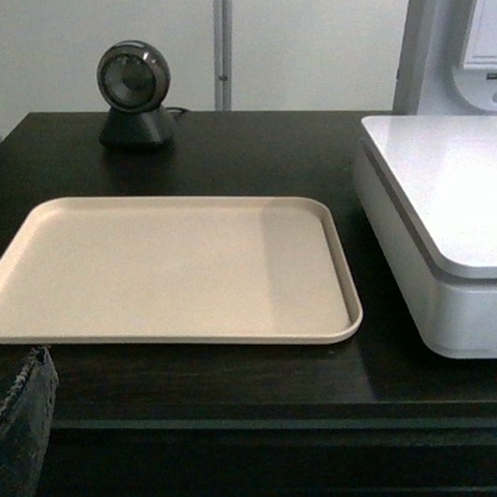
Q: Sideways adjustment for the beige tray at x=168, y=272, in centimetres? Tell me briefly.
A: 6.2 cm left, more or less.
Q: In the direction the fingers point, how far is the beige tray at x=168, y=272 ahead of the jaws, in centimetres? Tell me briefly.
A: About 33.4 cm.
